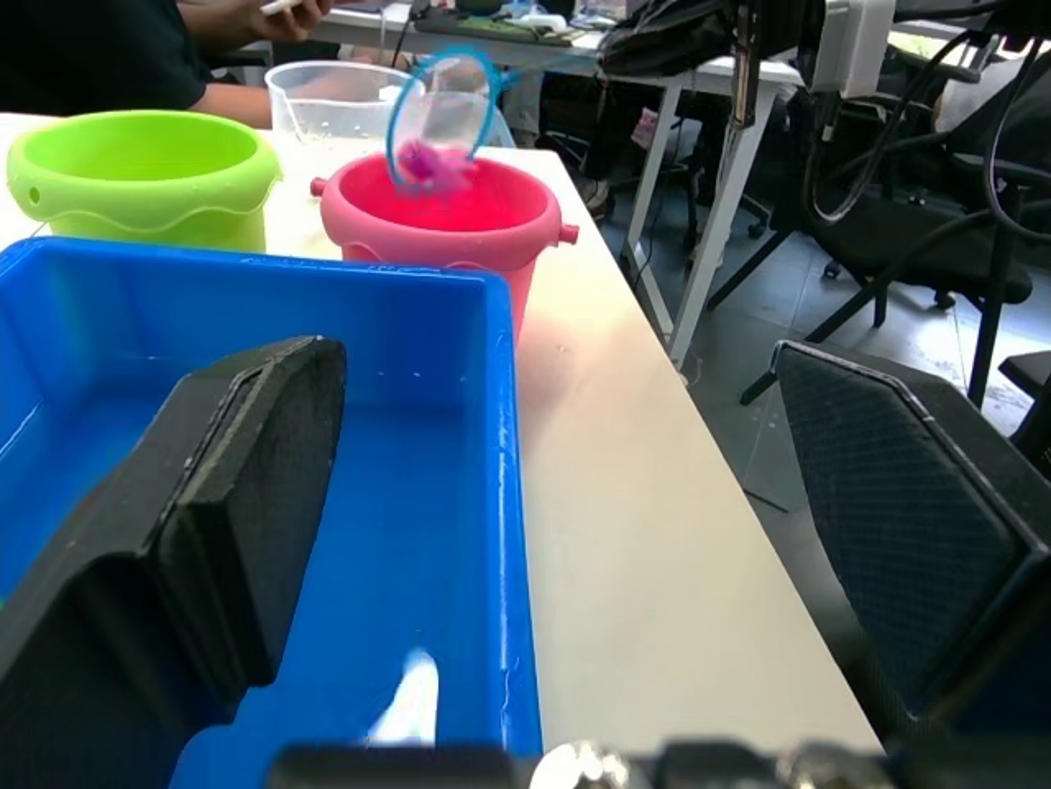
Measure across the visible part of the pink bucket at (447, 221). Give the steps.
True span ~ 10.4 cm
Endpoints: (338, 173), (535, 261)
Span in the image = sqrt((535 - 338)**2 + (261 - 173)**2) = 216 px
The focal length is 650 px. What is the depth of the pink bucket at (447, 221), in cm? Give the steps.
Distance from the camera = focal length * true span / span in the image = 650 * 10.4 / 216 = 31.3 cm
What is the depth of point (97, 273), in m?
0.254
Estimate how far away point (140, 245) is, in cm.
26.0
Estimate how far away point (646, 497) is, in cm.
28.7
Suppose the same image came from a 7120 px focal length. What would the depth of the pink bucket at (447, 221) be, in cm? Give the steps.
Distance from the camera = focal length * true span / span in the image = 7120 * 10.4 / 216 = 342.8 cm
